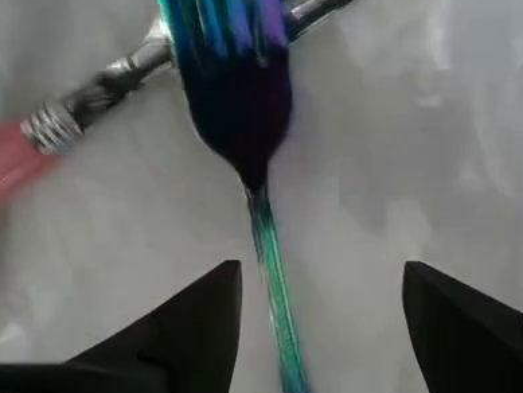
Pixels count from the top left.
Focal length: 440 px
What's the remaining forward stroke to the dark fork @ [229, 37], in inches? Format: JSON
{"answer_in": 0.5}
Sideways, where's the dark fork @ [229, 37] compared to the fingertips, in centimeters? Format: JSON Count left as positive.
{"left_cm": 2.3}
